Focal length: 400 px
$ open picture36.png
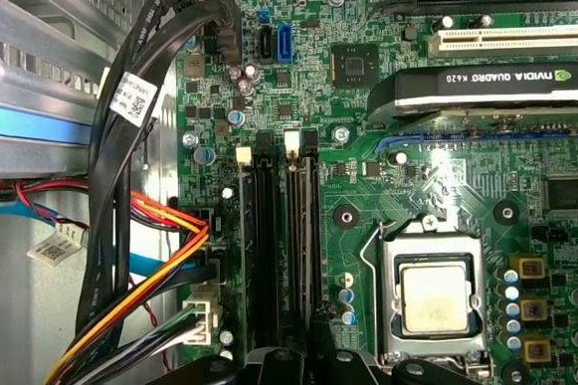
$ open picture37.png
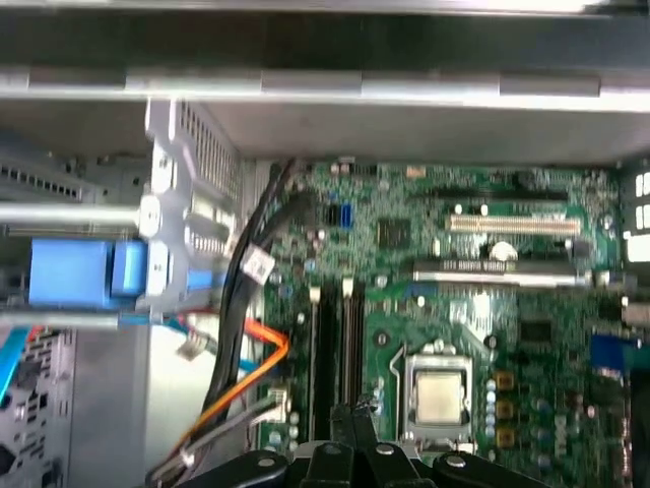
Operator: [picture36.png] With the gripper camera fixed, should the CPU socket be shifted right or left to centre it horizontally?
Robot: left
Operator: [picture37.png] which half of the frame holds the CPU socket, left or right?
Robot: right
